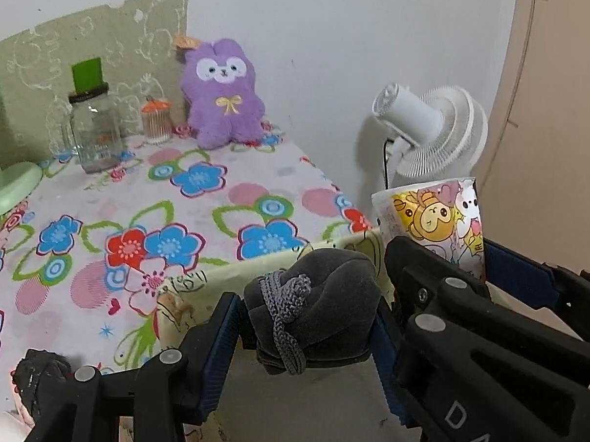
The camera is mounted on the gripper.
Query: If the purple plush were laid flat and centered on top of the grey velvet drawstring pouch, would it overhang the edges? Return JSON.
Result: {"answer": "yes"}
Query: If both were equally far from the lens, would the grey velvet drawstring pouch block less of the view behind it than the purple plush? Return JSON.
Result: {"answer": "yes"}
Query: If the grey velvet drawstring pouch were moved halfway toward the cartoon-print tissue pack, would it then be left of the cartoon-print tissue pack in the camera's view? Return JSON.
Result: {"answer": "yes"}
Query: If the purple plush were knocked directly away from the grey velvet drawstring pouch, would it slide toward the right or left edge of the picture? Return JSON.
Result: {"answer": "left"}
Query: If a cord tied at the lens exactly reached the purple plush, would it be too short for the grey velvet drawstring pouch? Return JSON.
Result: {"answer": "no"}
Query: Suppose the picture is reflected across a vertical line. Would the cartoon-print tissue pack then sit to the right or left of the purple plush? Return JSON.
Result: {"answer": "left"}
